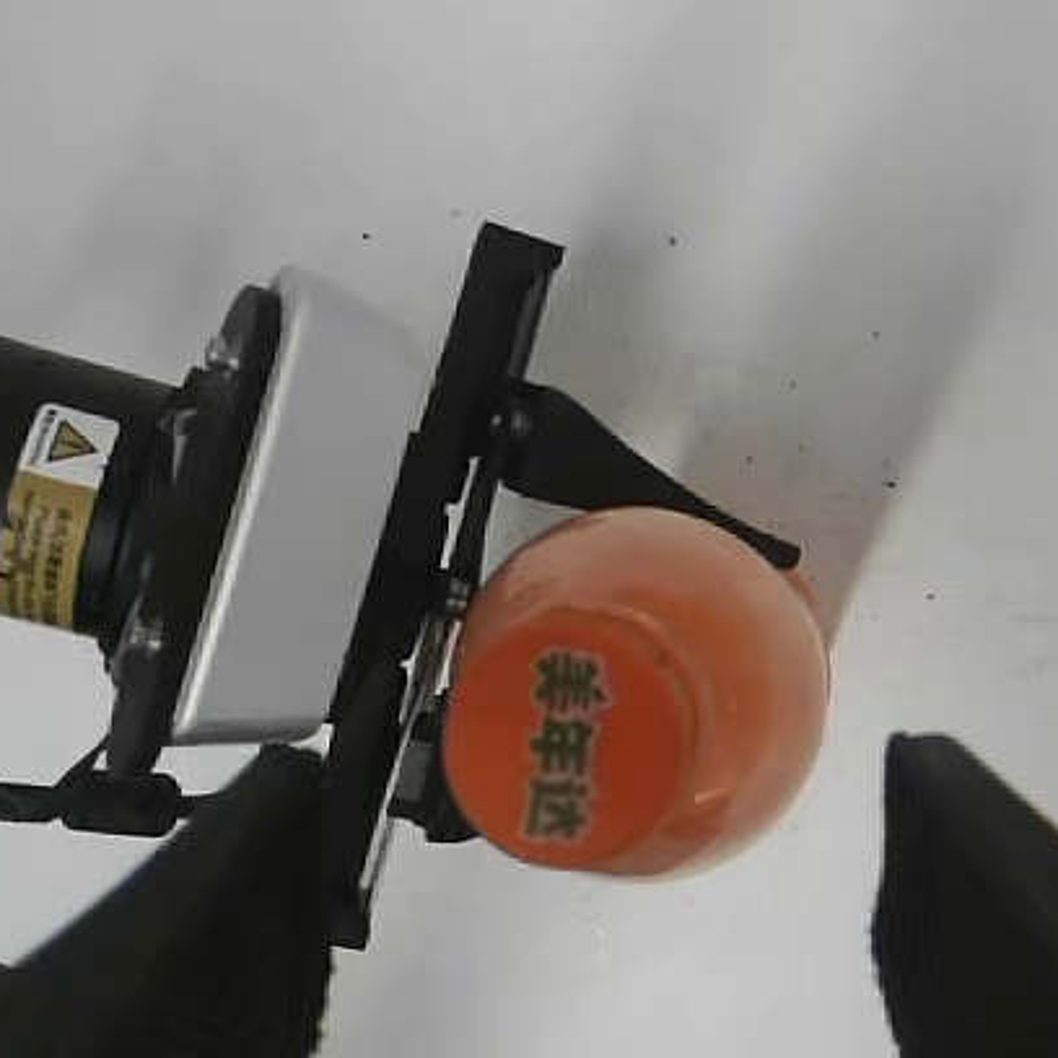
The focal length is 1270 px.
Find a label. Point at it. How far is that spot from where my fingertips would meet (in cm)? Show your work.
Where the fingertips would meet: at (605, 841), depth ≈ 12.1 cm
Label: at (68, 447), depth ≈ 24.2 cm
Ahead = object depth − fingertip depth = 24.2 − 12.1 = 12.1 cm
Right of the fingertips ≈ -10.3 cm
Down from the fingertips ≈ -5.0 cm
Distance = √(ahead² + right² + down²) = √(12.1² + (-10.3)² + (-5.0)²) = 16.7 cm
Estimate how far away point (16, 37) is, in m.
0.426
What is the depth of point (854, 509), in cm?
37.8
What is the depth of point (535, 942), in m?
0.399
